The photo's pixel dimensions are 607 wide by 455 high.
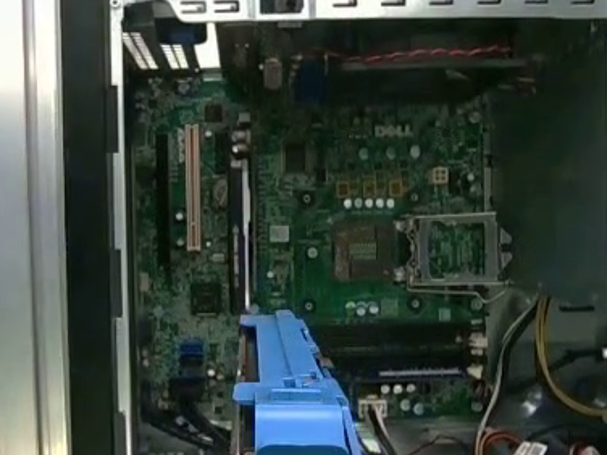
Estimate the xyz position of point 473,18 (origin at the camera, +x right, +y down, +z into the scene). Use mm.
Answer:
(77, -96, 300)

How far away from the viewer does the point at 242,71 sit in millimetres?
429

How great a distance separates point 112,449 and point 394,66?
222 millimetres

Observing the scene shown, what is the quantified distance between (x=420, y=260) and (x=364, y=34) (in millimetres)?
191

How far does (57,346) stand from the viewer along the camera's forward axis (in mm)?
451

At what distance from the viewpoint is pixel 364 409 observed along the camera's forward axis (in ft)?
1.41

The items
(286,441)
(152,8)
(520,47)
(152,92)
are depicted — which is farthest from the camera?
(152,92)

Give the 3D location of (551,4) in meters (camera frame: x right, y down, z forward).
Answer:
(0.113, -0.102, 0.303)

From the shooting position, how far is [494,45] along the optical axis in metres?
0.31

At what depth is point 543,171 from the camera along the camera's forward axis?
15.32 inches

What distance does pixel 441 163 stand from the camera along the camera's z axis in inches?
18.00

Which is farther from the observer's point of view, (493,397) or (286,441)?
(493,397)

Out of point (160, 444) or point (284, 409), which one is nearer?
point (284, 409)

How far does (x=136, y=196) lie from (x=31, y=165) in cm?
8.6

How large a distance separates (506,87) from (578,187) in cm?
9.6

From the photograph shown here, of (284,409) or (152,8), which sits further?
(152,8)

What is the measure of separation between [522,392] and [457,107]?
0.21 m

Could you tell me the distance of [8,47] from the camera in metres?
0.45

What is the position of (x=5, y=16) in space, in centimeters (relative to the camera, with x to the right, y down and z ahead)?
(-21.6, -15.3, 44.8)

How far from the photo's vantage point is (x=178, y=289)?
440 millimetres

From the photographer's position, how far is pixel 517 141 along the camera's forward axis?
424 millimetres

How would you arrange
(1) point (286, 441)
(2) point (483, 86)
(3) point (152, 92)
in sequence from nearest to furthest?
(1) point (286, 441), (2) point (483, 86), (3) point (152, 92)

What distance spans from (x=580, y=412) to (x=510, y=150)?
18.7 centimetres
